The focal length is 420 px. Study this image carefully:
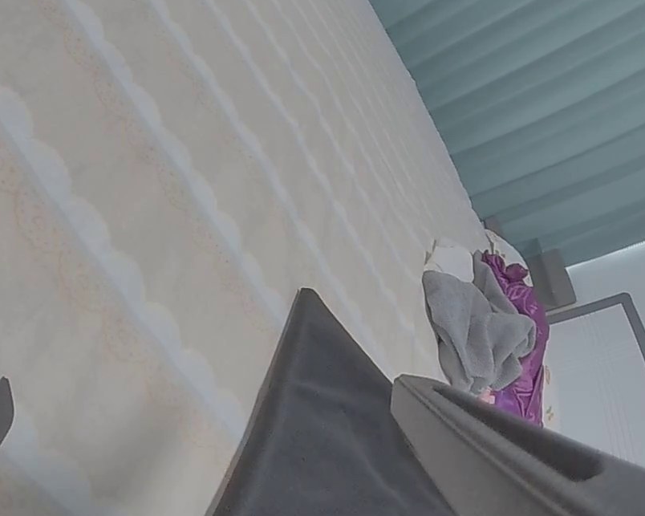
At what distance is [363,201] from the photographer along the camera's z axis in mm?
448

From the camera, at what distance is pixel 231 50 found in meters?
0.296

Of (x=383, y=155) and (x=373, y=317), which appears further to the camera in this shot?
(x=383, y=155)

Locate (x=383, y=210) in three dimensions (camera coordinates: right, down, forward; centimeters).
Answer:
(7.2, -5.4, 50.1)

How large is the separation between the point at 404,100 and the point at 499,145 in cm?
85.6

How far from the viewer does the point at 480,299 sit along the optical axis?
0.584 metres

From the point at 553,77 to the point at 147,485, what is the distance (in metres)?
1.754

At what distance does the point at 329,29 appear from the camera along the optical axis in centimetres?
57.6

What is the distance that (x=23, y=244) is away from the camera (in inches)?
4.88

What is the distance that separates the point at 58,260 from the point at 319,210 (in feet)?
0.778

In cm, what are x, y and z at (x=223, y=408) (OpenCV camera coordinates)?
(-4.5, 7.4, 19.6)

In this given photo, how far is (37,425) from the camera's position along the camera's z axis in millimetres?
115

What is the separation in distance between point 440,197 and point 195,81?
72.4cm

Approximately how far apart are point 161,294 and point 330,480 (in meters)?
0.147

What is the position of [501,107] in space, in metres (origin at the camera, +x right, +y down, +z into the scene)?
(0.713, -0.545, 1.539)

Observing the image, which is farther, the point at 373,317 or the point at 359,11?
the point at 359,11

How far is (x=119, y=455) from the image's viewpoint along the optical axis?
0.140 m

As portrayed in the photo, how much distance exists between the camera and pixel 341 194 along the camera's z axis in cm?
40.1

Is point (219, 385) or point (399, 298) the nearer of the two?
point (219, 385)

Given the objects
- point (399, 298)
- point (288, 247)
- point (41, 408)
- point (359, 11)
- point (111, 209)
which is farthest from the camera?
point (359, 11)

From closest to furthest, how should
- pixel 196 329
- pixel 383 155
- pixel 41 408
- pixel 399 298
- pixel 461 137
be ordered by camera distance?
pixel 41 408 < pixel 196 329 < pixel 399 298 < pixel 383 155 < pixel 461 137

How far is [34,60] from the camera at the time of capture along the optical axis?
139mm

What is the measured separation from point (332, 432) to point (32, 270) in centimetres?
18.9
